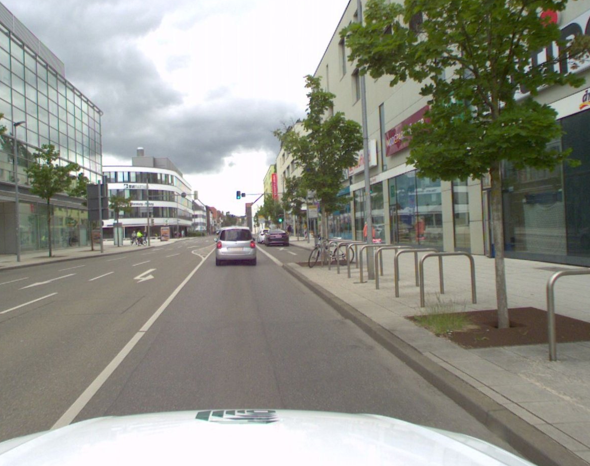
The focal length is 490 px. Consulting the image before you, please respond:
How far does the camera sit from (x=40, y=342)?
20.7 ft

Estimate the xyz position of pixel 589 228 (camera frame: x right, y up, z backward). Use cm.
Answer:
(684, 12, -1275)

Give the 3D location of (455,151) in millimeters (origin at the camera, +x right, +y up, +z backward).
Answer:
(2027, 1063, -6734)

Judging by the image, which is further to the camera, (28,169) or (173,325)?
(28,169)

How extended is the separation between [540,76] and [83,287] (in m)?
11.6

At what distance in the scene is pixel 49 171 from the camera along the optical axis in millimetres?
29510

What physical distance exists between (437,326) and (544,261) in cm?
892

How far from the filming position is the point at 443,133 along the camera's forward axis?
703 cm

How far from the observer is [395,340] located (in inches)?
245

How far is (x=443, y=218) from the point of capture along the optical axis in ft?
67.6

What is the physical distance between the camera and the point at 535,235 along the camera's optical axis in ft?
51.2

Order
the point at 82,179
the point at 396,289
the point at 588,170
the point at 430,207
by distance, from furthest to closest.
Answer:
1. the point at 82,179
2. the point at 430,207
3. the point at 588,170
4. the point at 396,289

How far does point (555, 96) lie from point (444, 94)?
26.9 ft

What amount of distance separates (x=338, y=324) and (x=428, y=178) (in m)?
2.53

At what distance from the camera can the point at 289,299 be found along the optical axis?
10.3 metres

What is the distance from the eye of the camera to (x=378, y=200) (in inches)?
1324

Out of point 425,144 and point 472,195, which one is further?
point 472,195

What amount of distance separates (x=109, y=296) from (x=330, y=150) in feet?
30.8

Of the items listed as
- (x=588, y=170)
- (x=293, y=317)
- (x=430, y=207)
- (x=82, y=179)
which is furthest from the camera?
(x=82, y=179)

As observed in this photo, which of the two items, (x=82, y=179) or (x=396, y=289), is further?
(x=82, y=179)

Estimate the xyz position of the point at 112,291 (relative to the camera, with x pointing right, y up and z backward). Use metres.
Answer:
(-4.67, -1.45, -11.85)

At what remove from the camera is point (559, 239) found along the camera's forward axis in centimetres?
1478

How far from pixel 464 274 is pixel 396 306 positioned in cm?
453
